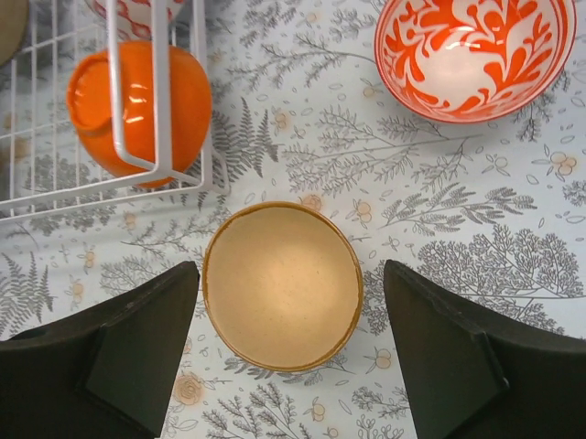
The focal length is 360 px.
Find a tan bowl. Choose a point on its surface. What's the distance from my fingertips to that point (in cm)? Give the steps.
Where the fingertips would meet: at (289, 269), depth ≈ 14.9 cm
Tan bowl: at (284, 276), depth ≈ 28.8 cm
Forward = object depth - fingertip depth = 28.8 - 14.9 = 13.9 cm
Right of the fingertips ≈ -0.6 cm
Down from the fingertips ≈ 2.3 cm
Straight-line distance = sqrt(forward^2 + right^2 + down^2) = sqrt(13.9^2 + (-0.6)^2 + 2.3^2) = 14.1 cm
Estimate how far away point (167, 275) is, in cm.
12.3
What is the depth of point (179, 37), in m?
0.355
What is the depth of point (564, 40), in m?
0.209
